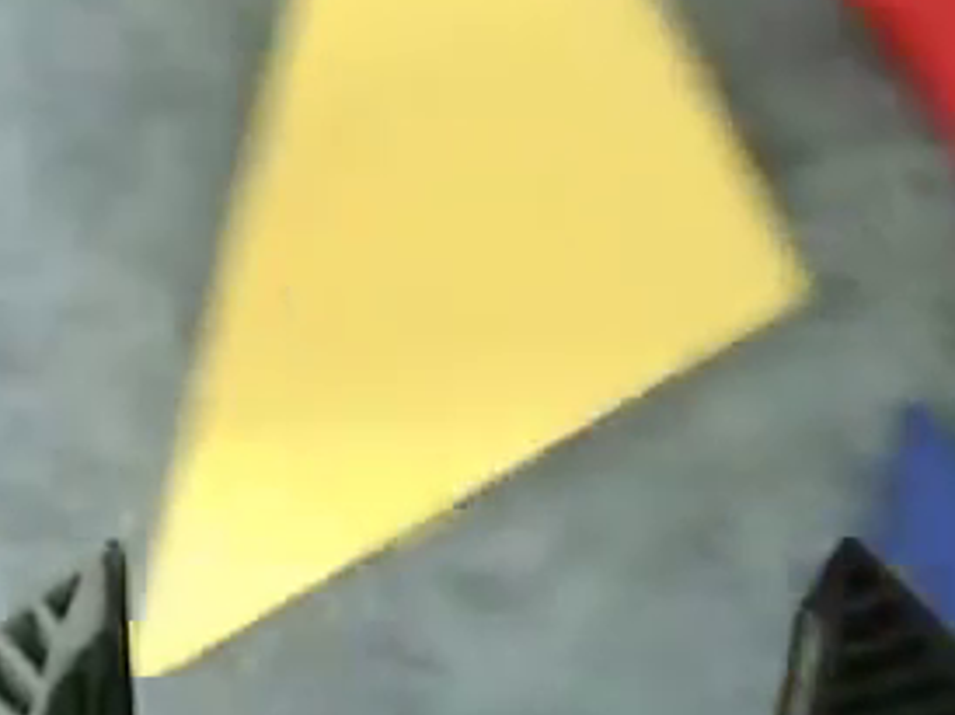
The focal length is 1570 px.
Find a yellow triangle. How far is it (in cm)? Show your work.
Pixel: (500, 224)
Edges: (259, 109), (787, 241)
Size in the image = sqrt((787 - 259)^2 + (241 - 109)^2) = 544 px
Physical size: about 4.7 cm
Distance from the camera = focal length * physical size / size in the image = 1570 * 4.7 / 544 = 13.6 cm
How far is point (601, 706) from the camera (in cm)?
16.0
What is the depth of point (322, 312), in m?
0.139
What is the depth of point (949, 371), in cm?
15.1
